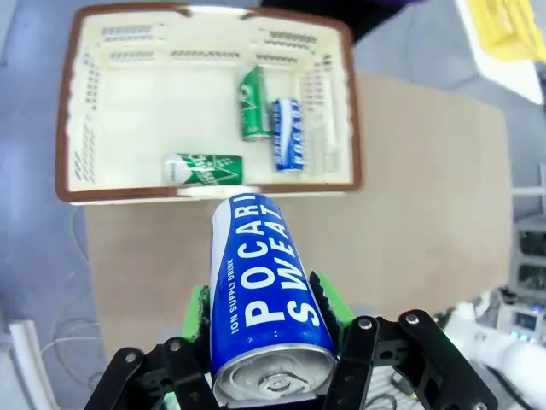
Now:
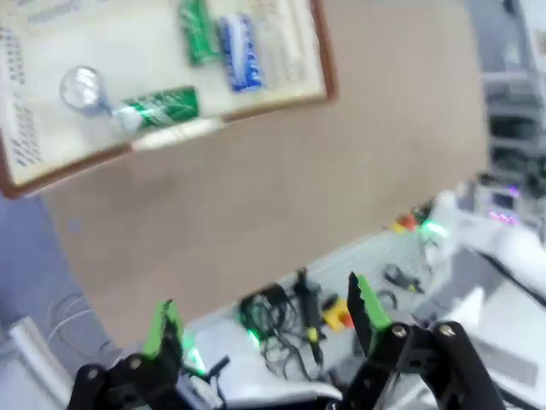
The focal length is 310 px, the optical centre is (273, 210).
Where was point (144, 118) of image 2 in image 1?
[193, 174]
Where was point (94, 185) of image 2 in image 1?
[133, 219]
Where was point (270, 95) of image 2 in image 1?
[306, 179]
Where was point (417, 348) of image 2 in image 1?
on the gripper
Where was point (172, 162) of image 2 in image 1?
[207, 220]
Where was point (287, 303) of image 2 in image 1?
hidden
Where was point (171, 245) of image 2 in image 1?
[187, 293]
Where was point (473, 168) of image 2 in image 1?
[495, 280]
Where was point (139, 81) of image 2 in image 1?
[195, 140]
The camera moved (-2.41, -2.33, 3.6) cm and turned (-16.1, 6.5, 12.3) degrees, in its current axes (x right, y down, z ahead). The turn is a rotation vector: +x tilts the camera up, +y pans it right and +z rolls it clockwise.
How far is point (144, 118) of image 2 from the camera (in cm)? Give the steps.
Match in image 1: (193, 174)
Lens distortion: too large to triangulate
Depth ≈ 40.1 cm
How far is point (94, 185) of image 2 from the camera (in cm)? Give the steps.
Match in image 1: (133, 219)
Lens distortion: too large to triangulate
Depth ≈ 43.4 cm
